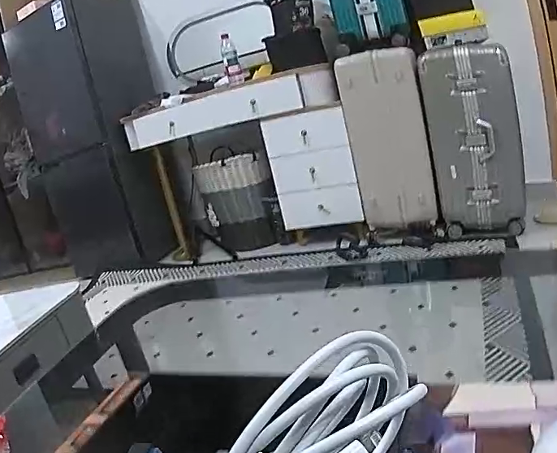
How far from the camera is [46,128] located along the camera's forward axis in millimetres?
2299

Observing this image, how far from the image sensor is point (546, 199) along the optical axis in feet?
6.800

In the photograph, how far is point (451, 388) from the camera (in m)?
0.342

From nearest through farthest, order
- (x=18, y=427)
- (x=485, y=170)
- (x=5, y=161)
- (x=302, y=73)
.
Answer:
(x=18, y=427) → (x=485, y=170) → (x=302, y=73) → (x=5, y=161)

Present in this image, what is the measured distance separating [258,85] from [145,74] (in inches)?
33.26

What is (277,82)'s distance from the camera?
76.11 inches

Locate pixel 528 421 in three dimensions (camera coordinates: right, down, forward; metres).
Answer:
(0.170, 0.123, 0.285)

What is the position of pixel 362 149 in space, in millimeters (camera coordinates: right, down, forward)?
(322, -306, 1914)

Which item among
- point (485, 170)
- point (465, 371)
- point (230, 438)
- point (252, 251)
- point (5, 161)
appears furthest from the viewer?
point (5, 161)

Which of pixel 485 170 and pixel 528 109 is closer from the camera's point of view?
pixel 485 170

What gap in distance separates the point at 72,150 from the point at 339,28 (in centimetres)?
136.4

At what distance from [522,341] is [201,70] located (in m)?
2.247

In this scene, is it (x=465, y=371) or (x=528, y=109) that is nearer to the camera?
(x=465, y=371)

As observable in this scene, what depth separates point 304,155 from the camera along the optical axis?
2007mm

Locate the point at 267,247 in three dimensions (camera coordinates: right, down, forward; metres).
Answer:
(-0.049, 0.095, 2.249)

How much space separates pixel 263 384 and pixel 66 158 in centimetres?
233.5

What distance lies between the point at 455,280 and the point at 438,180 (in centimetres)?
135.9

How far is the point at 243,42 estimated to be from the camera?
89.81 inches

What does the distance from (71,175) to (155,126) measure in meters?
0.539

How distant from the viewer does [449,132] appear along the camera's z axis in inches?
69.34

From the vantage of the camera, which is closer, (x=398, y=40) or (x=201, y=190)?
(x=398, y=40)

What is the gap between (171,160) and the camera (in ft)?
8.049

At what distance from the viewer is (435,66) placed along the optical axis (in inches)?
67.13
